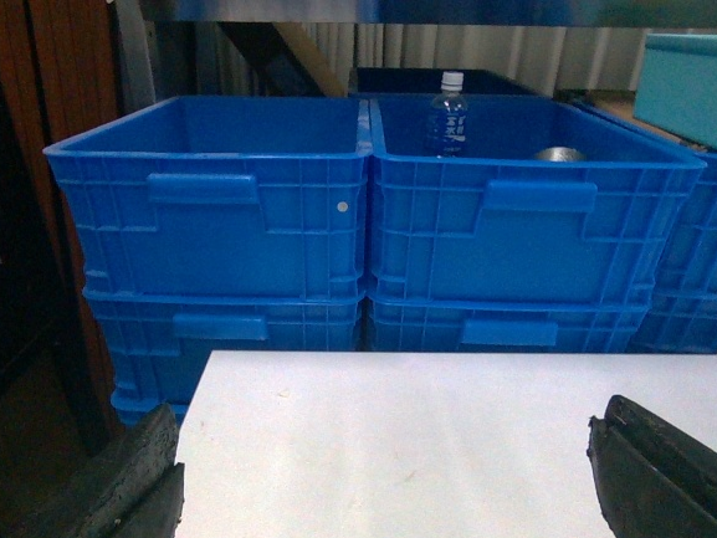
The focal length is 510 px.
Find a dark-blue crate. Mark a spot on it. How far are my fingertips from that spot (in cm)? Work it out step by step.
Where the fingertips would meet: at (389, 423), depth ≈ 10.0 cm
Dark-blue crate: at (200, 195), depth ≈ 46.8 cm
Ahead = object depth − fingertip depth = 46.8 − 10.0 = 36.8 cm
Right of the fingertips ≈ -14.4 cm
Down from the fingertips ≈ -12.9 cm
Total distance = √(ahead² + right² + down²) = √(36.8² + (-14.4)² + (-12.9)²) = 41.6 cm
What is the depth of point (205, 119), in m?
0.84
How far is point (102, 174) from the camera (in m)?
0.47
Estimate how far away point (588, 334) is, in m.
0.56
